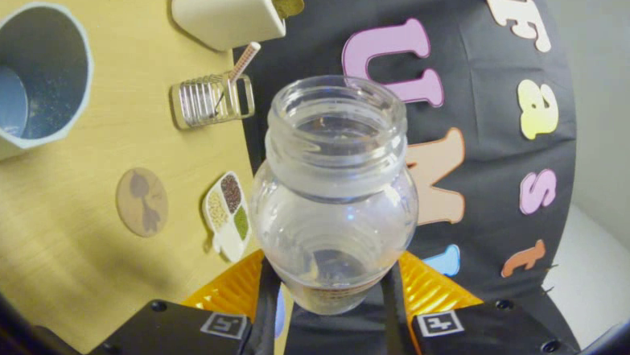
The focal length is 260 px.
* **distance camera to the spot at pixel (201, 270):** 33.7 cm
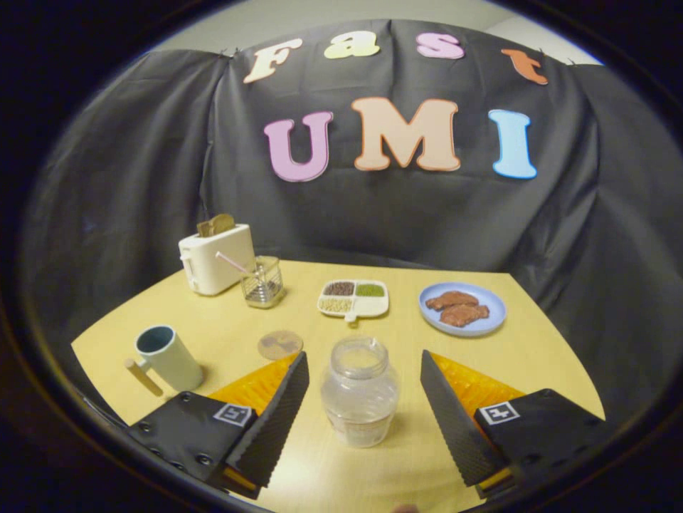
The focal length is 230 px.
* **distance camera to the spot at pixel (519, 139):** 48.0 cm
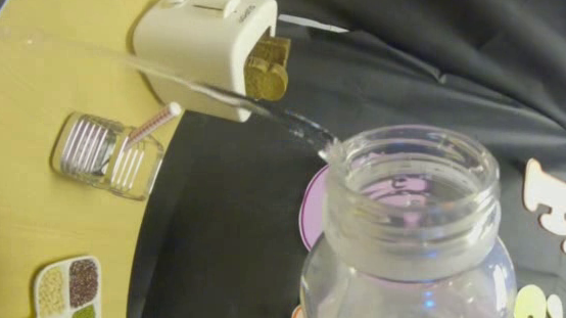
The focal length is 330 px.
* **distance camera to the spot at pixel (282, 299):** 66.9 cm
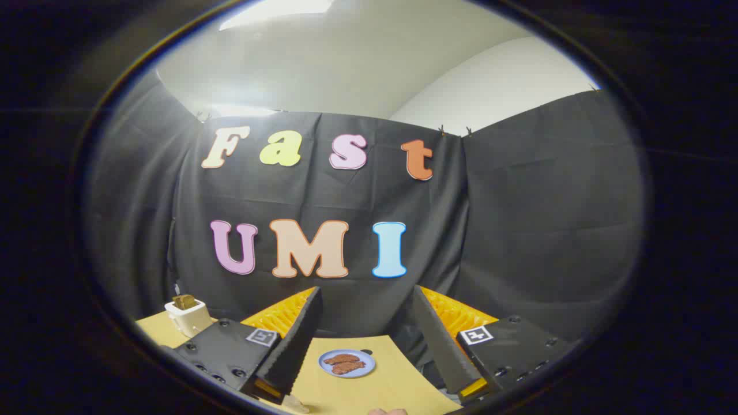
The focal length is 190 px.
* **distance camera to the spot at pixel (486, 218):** 76.1 cm
